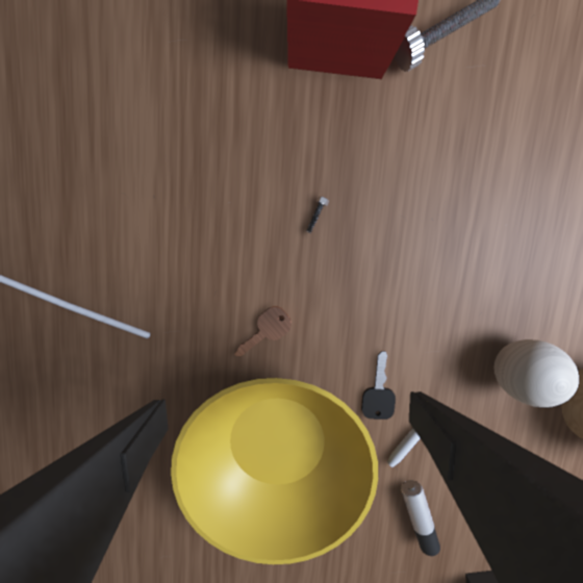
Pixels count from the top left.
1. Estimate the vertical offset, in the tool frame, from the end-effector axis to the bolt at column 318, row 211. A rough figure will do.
Estimate: 9 centimeters up.
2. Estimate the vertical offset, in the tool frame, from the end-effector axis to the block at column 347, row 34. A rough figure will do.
Estimate: 17 centimeters up.
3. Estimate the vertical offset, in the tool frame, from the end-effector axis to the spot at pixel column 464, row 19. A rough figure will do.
Estimate: 19 centimeters up.
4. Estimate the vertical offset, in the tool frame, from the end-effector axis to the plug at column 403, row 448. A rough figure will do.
Estimate: 7 centimeters down.
